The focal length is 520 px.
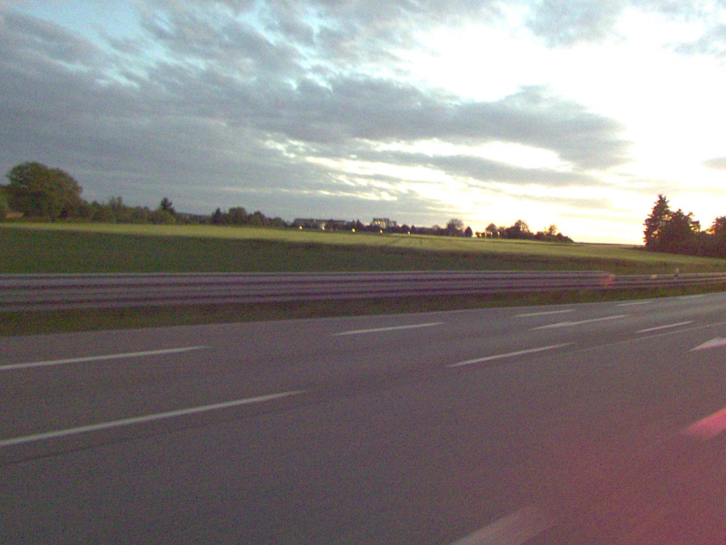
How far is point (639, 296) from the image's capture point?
2200cm

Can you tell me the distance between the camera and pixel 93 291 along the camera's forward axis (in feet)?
39.7

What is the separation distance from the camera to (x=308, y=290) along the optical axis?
576 inches

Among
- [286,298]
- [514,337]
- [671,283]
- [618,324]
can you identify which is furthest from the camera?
[671,283]

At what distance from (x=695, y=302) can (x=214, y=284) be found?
16.9m

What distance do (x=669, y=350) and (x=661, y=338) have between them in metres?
1.53

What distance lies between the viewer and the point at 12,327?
38.5 feet

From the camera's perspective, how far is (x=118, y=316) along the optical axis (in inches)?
558

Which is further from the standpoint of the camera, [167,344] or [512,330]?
[512,330]

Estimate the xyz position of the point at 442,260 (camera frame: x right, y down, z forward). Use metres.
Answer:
(5.42, -0.78, 34.94)

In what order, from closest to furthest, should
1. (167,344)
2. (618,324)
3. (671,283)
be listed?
1. (167,344)
2. (618,324)
3. (671,283)

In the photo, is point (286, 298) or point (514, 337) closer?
point (514, 337)

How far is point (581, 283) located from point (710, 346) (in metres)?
11.8

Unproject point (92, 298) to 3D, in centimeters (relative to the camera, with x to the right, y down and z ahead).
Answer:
(-599, 56, 1209)

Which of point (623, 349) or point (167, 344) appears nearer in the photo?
point (623, 349)

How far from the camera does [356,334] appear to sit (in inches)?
421

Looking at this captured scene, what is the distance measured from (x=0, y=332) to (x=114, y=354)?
14.6 ft

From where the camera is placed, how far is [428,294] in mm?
16657

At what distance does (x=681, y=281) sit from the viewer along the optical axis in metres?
24.8

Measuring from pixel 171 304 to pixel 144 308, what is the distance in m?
0.60

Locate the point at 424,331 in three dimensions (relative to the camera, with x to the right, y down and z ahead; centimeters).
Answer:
(131, 119, 1100)

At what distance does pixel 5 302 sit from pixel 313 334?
6.43 metres

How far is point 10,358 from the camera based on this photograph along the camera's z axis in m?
8.33
